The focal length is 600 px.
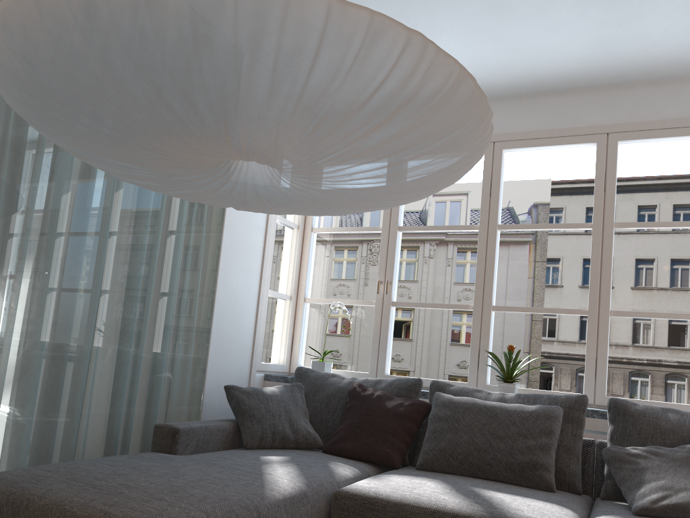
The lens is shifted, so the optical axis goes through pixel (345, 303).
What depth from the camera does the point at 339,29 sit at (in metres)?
1.21

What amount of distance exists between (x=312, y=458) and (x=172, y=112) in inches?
78.0

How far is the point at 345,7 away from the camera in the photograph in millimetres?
1199

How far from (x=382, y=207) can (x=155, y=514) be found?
1.23m

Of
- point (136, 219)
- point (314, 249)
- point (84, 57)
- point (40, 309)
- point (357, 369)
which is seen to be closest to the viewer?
point (84, 57)

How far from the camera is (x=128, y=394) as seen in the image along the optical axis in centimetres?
298

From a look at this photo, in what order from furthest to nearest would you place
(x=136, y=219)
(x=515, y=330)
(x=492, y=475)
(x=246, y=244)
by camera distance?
(x=515, y=330) → (x=246, y=244) → (x=136, y=219) → (x=492, y=475)

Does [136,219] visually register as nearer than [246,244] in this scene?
Yes

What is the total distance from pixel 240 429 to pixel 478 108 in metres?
2.19

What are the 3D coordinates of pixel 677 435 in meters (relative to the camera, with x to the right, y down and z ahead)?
(1.50, 0.59, 2.69)

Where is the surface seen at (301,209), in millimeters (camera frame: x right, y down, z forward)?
(-155, -337, 2130)

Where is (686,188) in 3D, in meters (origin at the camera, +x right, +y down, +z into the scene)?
(29.38, -9.92, 51.29)

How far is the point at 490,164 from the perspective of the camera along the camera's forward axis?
12.9 ft

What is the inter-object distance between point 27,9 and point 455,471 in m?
2.47

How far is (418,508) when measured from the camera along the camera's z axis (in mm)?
2304

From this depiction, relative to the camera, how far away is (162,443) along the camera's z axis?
111 inches

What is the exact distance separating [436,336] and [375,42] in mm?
61257

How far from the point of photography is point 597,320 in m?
3.52

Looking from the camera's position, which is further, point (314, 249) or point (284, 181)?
point (314, 249)

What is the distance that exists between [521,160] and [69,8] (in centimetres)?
2923

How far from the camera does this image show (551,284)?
57.5m

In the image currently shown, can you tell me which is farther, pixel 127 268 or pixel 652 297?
pixel 652 297

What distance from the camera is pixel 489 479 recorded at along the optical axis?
111 inches
